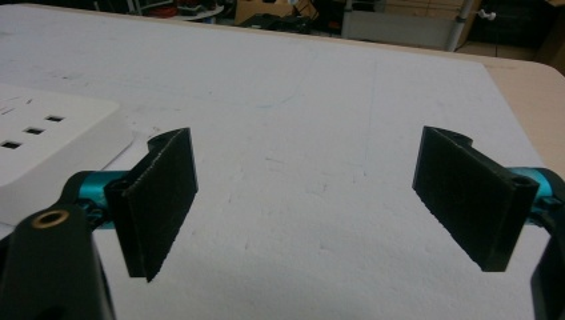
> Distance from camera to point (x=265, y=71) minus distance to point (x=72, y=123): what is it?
roughly 14.2cm
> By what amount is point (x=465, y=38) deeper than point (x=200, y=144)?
roughly 181.0cm
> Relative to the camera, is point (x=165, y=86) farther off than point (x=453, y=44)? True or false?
false
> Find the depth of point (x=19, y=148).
roughly 15.4cm
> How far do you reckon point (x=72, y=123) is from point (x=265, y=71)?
roughly 19.4cm
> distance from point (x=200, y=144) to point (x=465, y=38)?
roughly 241.1cm
